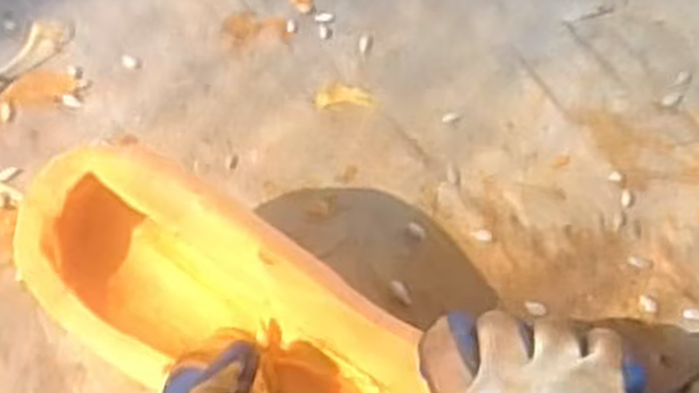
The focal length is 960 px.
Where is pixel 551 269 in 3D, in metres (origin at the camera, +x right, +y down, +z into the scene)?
(0.121, 0.044, 0.566)

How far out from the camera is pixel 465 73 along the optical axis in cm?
64.7

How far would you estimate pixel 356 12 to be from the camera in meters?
0.69

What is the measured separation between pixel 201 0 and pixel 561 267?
1.099ft

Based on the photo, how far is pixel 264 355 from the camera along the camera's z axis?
507 millimetres

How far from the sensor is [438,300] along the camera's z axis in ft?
1.84

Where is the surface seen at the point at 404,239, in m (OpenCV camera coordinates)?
(0.034, 0.026, 0.582)

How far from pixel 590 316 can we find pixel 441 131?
0.16m

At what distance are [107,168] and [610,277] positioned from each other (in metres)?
0.29

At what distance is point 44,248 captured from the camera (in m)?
0.50

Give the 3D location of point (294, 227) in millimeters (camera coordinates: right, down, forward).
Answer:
(-32, 18, 592)

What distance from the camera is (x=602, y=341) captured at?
1.463 ft

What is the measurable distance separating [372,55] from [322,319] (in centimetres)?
25.4

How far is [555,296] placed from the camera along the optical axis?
55.8cm

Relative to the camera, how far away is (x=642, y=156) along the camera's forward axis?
60.1 centimetres

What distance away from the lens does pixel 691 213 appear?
575 millimetres

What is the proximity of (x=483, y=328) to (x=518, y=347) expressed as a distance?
0.79 inches
